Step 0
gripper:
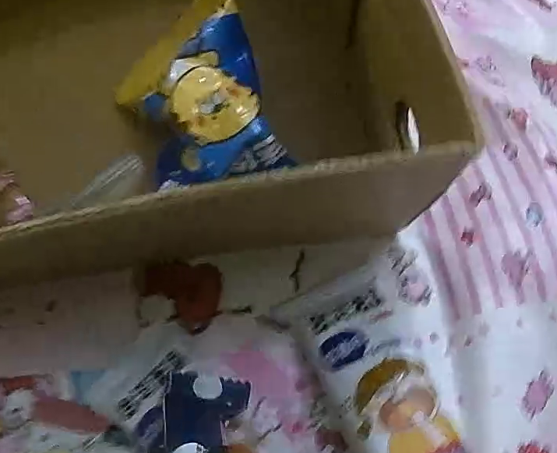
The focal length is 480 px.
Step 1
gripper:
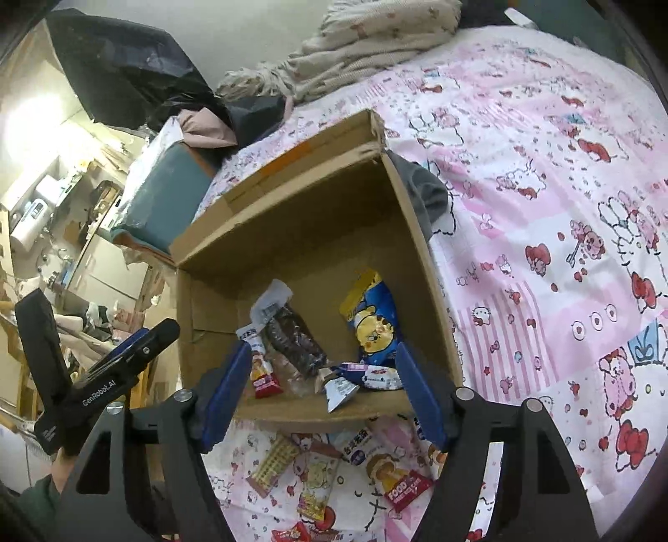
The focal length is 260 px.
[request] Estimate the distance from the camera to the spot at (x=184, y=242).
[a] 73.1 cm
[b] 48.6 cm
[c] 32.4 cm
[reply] c
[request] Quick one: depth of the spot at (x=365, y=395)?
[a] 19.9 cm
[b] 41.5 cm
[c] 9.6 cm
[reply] a
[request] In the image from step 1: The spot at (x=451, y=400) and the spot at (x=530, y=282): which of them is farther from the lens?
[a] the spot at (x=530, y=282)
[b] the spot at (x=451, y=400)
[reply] a
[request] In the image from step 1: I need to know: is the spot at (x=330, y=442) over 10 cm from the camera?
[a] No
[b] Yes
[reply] b
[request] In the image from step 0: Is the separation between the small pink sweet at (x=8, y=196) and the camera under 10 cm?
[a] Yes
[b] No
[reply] b
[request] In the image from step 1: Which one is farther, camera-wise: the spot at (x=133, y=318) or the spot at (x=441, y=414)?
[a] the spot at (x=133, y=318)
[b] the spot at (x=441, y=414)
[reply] a
